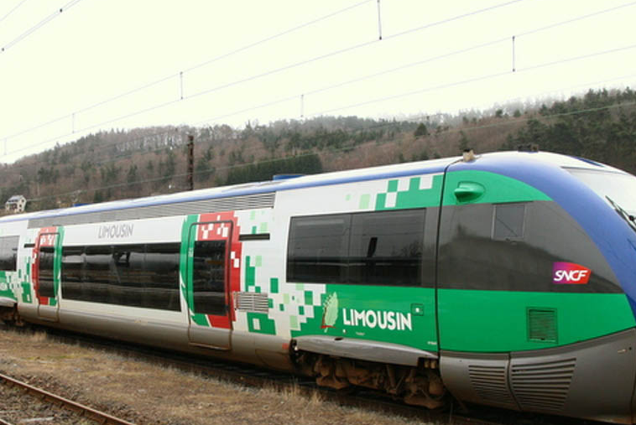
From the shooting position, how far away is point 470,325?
8873 mm

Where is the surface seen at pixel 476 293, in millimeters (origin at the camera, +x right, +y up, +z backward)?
(1723, -895, -8851)

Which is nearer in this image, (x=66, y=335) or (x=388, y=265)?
(x=388, y=265)

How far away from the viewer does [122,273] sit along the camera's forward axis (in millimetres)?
16027

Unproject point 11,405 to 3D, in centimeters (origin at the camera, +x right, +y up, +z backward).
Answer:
(-445, -280, -1117)

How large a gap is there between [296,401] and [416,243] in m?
3.08

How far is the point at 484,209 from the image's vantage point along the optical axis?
9032mm

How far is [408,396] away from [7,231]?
14973 mm

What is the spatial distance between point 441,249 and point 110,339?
40.9 ft

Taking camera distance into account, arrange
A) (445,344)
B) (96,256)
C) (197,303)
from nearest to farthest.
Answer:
(445,344) → (197,303) → (96,256)

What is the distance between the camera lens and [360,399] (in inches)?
431

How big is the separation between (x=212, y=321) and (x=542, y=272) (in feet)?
21.2

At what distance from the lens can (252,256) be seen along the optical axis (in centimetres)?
1233

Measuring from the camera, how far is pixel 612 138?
4818 cm

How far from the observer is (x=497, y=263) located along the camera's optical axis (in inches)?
344

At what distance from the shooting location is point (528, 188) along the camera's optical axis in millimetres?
8734

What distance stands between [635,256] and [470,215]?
184 cm

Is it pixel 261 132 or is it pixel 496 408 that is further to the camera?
pixel 261 132

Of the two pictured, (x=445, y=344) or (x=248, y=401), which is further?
(x=248, y=401)

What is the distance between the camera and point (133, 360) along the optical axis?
15.9 meters

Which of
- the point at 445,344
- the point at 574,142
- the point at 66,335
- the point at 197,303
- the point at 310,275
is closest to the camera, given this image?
the point at 445,344

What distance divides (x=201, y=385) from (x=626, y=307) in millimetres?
7195

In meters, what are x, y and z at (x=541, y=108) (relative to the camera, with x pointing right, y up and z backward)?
(12.91, 6.01, -47.59)
